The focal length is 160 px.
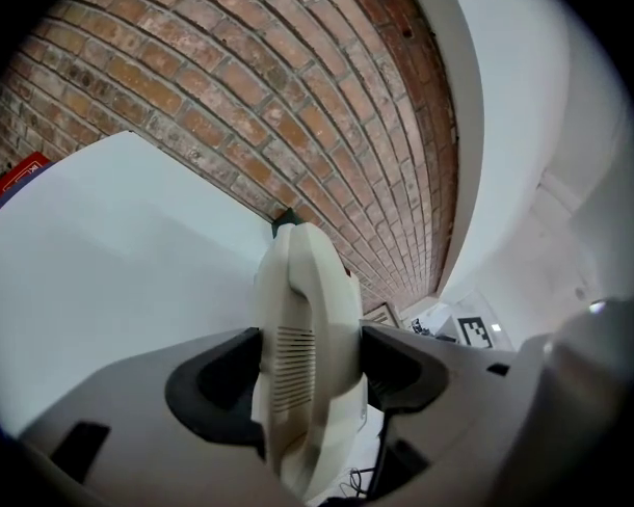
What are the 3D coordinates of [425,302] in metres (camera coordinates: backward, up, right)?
(-2.408, -0.871, 1.915)

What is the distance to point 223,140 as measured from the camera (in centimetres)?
26.3

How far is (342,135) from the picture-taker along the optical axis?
1.092ft

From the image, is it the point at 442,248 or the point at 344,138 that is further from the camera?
the point at 442,248

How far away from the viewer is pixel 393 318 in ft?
4.856

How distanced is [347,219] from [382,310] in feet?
4.524

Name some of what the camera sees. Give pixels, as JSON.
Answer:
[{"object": "cream handset", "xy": [297, 327]}]

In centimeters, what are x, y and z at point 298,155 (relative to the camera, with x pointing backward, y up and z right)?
(-34.3, 23.9, -4.3)

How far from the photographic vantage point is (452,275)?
4.398 ft

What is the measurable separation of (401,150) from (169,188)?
0.596m

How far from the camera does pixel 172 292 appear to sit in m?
0.145

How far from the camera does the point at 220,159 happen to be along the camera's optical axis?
0.289 m

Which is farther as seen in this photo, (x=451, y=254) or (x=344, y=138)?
(x=451, y=254)

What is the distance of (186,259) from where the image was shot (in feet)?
0.609

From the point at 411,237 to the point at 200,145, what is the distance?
93.5cm

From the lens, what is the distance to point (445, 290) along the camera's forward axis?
1.875 metres

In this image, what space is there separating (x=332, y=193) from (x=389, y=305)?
1.507 meters

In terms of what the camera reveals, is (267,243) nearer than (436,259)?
Yes
